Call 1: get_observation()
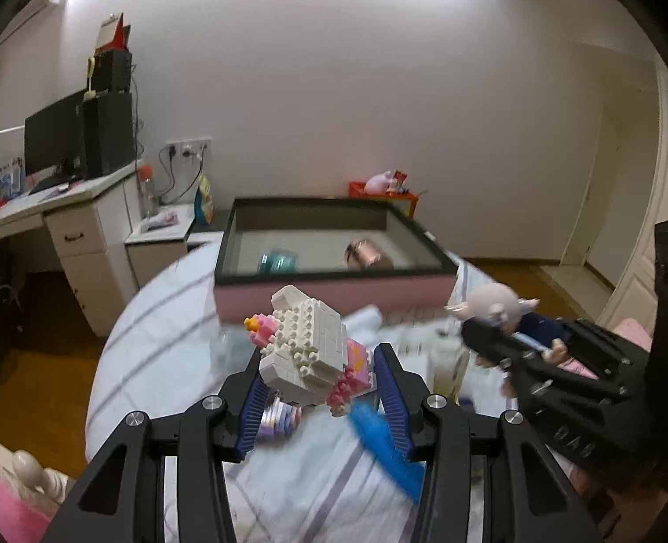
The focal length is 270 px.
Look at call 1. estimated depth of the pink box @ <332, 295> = 28.2 cm
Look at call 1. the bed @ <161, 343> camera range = 22.4 cm
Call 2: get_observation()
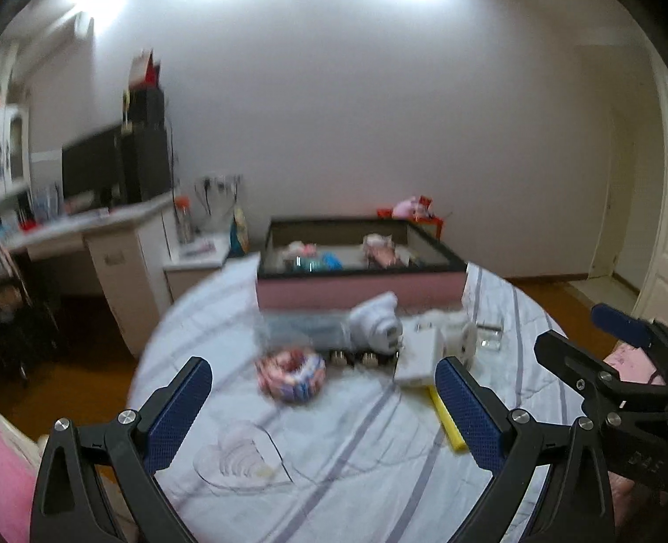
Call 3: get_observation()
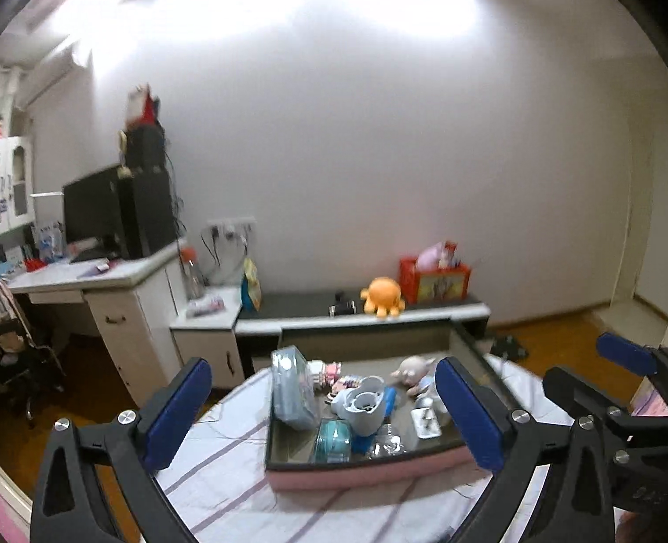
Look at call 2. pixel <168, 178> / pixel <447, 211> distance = 164.8 cm
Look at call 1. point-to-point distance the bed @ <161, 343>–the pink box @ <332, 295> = 18.6 cm
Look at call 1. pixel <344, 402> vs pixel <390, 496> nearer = Pixel <344, 402>
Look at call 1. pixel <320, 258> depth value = 39.6 cm
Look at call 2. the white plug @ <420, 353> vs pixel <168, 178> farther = Pixel <168, 178>
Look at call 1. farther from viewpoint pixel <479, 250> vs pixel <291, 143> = Pixel <479, 250>
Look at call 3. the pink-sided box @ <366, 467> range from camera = 19.4 cm
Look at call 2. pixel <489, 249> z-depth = 176.2 cm
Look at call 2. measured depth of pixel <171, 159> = 118.8 cm
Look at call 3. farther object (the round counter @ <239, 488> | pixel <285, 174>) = Pixel <285, 174>
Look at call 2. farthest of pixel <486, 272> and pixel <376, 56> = Pixel <376, 56>
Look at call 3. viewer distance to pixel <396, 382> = 35.8 cm
